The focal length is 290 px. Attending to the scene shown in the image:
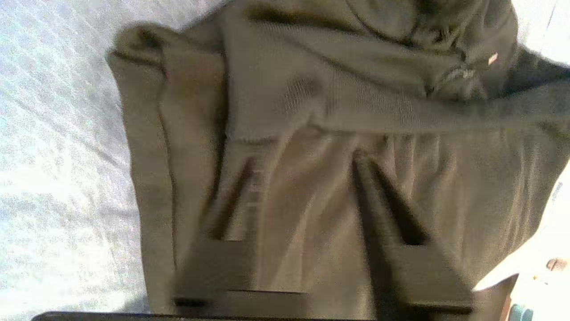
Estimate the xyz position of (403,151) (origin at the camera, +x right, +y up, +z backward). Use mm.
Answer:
(106, 13, -260)

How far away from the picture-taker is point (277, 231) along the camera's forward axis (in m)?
0.209

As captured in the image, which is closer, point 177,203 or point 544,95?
point 177,203

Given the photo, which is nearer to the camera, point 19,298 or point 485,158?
point 19,298

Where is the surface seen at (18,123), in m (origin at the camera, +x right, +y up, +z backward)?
(-0.124, 0.020, -0.134)

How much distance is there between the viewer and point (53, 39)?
13.1cm

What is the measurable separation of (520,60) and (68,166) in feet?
1.477

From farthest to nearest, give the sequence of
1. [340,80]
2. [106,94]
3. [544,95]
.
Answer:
[544,95]
[340,80]
[106,94]

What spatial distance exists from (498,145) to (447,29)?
6.72 inches

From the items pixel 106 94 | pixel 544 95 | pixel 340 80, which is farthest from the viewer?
pixel 544 95

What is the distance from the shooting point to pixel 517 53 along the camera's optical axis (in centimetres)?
33.1

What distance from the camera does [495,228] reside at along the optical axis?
33.2cm

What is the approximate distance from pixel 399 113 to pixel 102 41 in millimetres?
205

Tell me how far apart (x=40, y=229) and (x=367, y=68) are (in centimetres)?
22.8

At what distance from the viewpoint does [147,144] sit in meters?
0.160

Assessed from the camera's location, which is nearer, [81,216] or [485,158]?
[81,216]

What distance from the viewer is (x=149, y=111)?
0.155 metres

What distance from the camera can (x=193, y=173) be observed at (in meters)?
0.167

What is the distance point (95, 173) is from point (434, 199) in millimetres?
287

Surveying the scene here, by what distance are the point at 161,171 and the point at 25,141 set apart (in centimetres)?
6.2

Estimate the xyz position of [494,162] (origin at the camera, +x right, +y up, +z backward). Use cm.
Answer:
(24.2, 0.5, -33.1)

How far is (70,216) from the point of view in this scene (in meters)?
0.154

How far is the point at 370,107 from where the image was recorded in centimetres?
21.7
